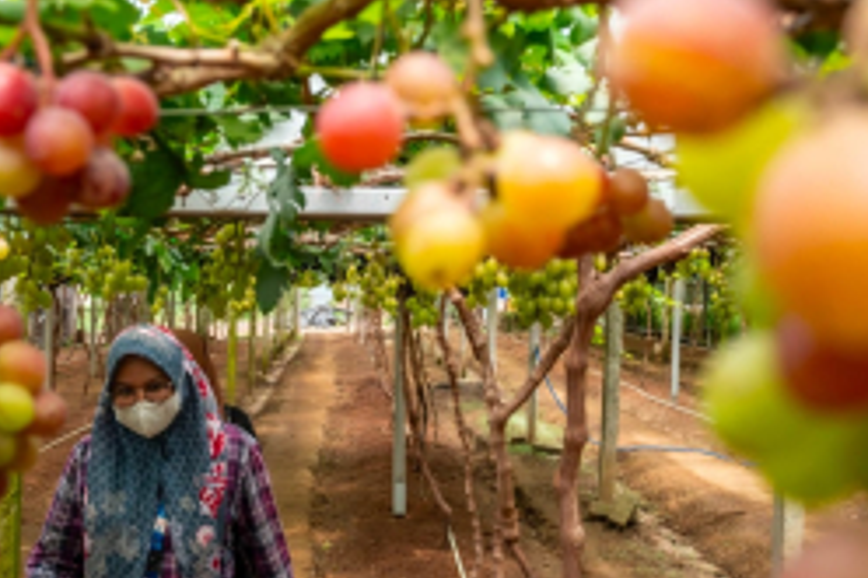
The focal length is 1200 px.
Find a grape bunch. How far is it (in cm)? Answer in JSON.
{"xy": [509, 176], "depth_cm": 33.5}
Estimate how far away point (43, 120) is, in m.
0.38
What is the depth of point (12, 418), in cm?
45.6
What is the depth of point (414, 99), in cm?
35.4
